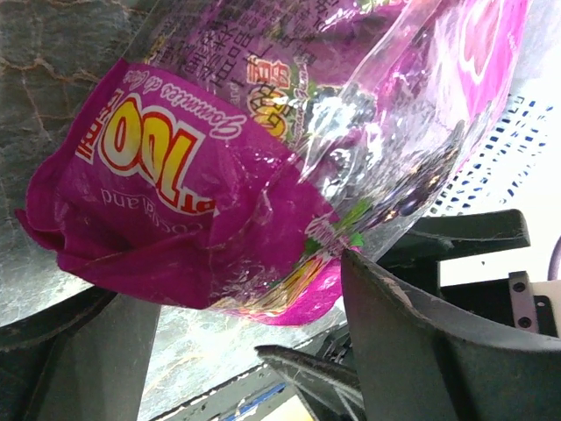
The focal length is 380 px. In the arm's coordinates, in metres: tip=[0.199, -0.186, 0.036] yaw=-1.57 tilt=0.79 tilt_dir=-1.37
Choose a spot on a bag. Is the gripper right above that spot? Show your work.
Bag: at (272, 140)
Where the gripper would land: (250, 259)
Offset right in the image ≈ -0.015 m, after correcting for the viewing angle (in raw pixels, the point is right of the landing spot)
Offset up in the image ≈ 0.070 m
Image right, in the arm's axes = (cos(yaw), sin(yaw)) = (cos(-1.57), sin(-1.57)) = (0.001, -1.000)
Image up, in the arm's axes = (-sin(yaw), cos(yaw)) = (1.000, 0.001)
Move = offset right × image right + offset up × image up = -0.015 × (0.001, -1.000) + 0.070 × (1.000, 0.001) = (0.070, 0.015) m
Target = tip + move = (0.199, -0.186) + (0.070, 0.015) = (0.269, -0.171) m
Distance to move = √(0.070² + 0.015²) = 0.072 m
Lined up (within 0.02 m)? 0.072 ≥ 0.02, so no
